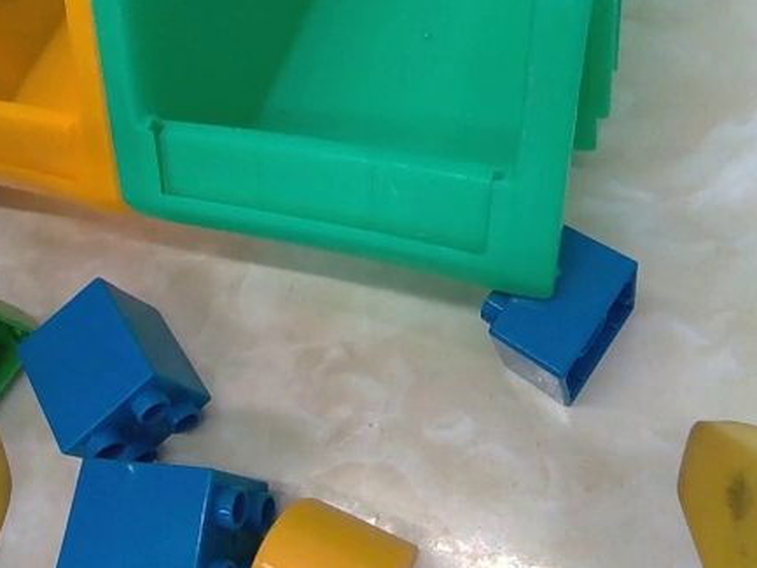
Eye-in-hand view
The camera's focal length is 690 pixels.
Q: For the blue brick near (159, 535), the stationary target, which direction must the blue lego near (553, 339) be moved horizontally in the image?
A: left
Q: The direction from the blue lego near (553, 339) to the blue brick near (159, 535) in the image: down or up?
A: down
